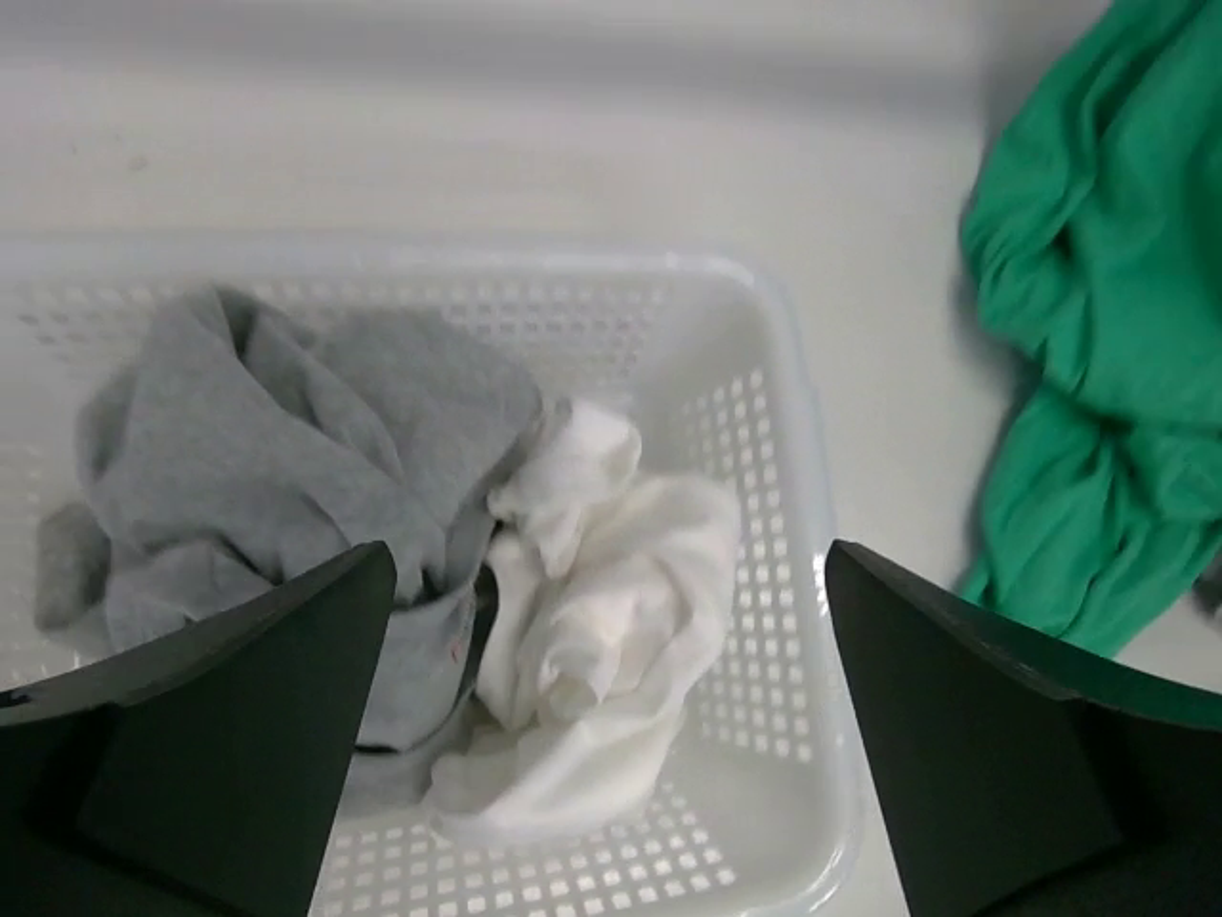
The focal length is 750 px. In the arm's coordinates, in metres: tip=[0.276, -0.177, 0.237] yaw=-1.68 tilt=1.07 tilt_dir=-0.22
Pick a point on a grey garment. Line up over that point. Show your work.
Grey garment: pixel (256, 447)
Spot straight below the gripper: (527, 581)
Offset right in the image ≈ -0.094 m
Offset up in the image ≈ 0.038 m
Image right, in the arm's axes = (cos(yaw), sin(yaw)) = (cos(-1.68), sin(-1.68)) = (-0.109, -0.994)
Image up, in the arm's axes = (-sin(yaw), cos(yaw)) = (0.994, -0.109)
Move = offset right · image right + offset up · image up = -0.094 · (-0.109, -0.994) + 0.038 · (0.994, -0.109) = (0.048, 0.089) m
New position = tip + move = (0.276, -0.177) + (0.048, 0.089) = (0.324, -0.088) m
Distance to move = √(0.048² + 0.089²) = 0.101 m
Lined up before the move (within 0.02 m)? 0.101 ≥ 0.02, so no
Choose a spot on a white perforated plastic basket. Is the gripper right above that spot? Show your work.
White perforated plastic basket: pixel (684, 339)
Spot straight below the gripper: (527, 581)
Offset right in the image ≈ 0.069 m
Offset up in the image ≈ 0.111 m
Image right, in the arm's axes = (cos(yaw), sin(yaw)) = (cos(-1.68), sin(-1.68)) = (-0.109, -0.994)
Image up, in the arm's axes = (-sin(yaw), cos(yaw)) = (0.994, -0.109)
Move = offset right · image right + offset up · image up = 0.069 · (-0.109, -0.994) + 0.111 · (0.994, -0.109) = (0.103, -0.081) m
New position = tip + move = (0.276, -0.177) + (0.103, -0.081) = (0.379, -0.258) m
Distance to move = √(0.103² + (-0.081)²) = 0.131 m
Lined up (within 0.02 m)? 0.131 ≥ 0.02, so no
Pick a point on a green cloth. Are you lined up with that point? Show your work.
Green cloth: pixel (1093, 228)
Spot straight below the gripper: (527, 581)
Offset right in the image ≈ 0.334 m
Offset up in the image ≈ 0.212 m
Image right, in the arm's axes = (cos(yaw), sin(yaw)) = (cos(-1.68), sin(-1.68)) = (-0.109, -0.994)
Image up, in the arm's axes = (-sin(yaw), cos(yaw)) = (0.994, -0.109)
Move = offset right · image right + offset up · image up = 0.334 · (-0.109, -0.994) + 0.212 · (0.994, -0.109) = (0.174, -0.355) m
New position = tip + move = (0.276, -0.177) + (0.174, -0.355) = (0.450, -0.532) m
Distance to move = √(0.174² + (-0.355)²) = 0.395 m
Lined up (within 0.02 m)? 0.395 ≥ 0.02, so no
